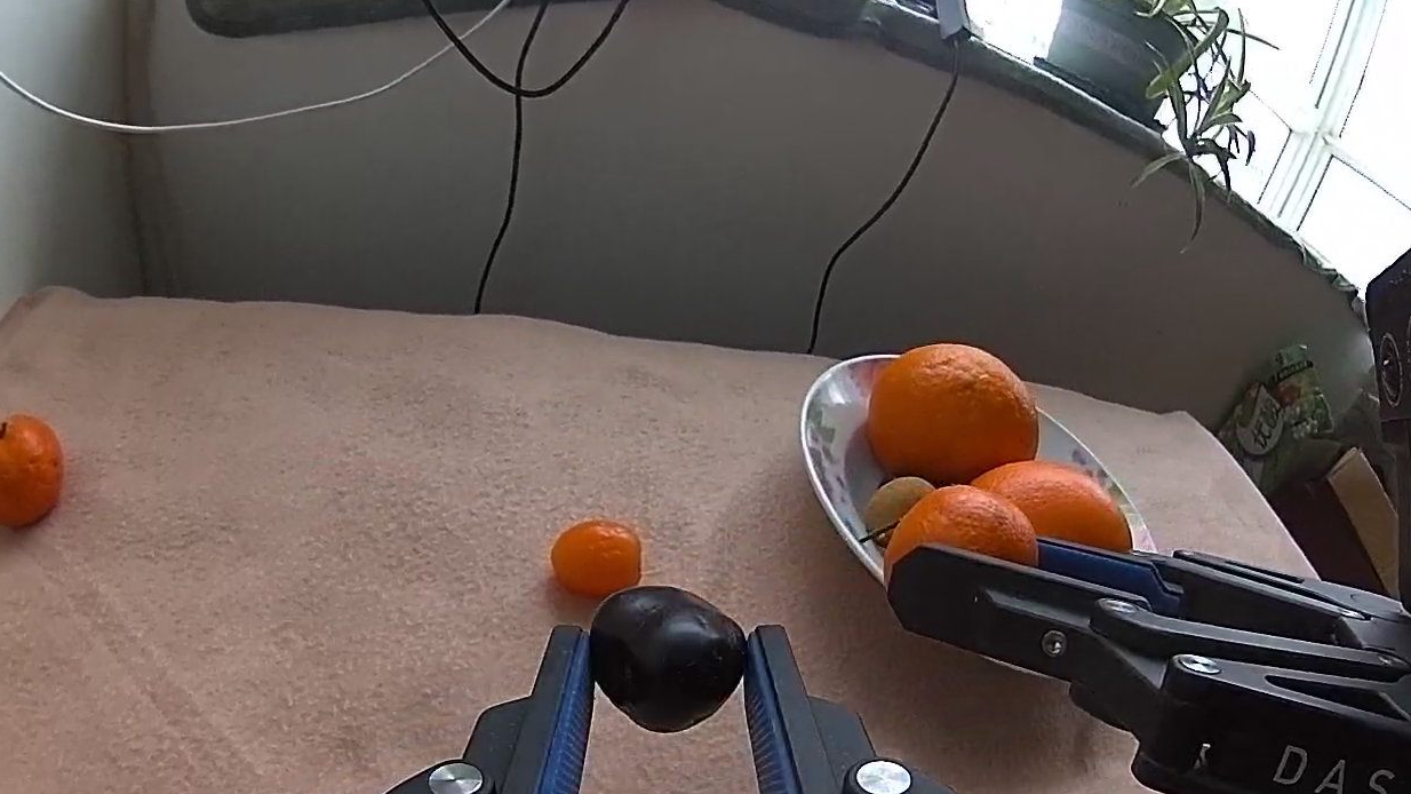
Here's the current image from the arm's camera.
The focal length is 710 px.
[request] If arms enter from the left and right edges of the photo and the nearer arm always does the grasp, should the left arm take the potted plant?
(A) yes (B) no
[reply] B
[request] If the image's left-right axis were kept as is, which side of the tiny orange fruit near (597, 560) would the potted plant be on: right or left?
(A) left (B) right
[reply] B
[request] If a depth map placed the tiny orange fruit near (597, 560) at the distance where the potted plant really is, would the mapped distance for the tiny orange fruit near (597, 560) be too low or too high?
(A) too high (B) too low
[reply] A
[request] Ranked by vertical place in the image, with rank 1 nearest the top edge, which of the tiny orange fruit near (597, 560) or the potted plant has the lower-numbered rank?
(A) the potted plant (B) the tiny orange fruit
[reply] A
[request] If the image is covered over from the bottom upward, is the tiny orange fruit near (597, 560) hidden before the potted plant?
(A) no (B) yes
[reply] B
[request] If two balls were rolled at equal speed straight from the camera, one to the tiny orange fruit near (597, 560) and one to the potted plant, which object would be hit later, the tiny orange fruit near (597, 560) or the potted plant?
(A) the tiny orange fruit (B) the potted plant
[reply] B
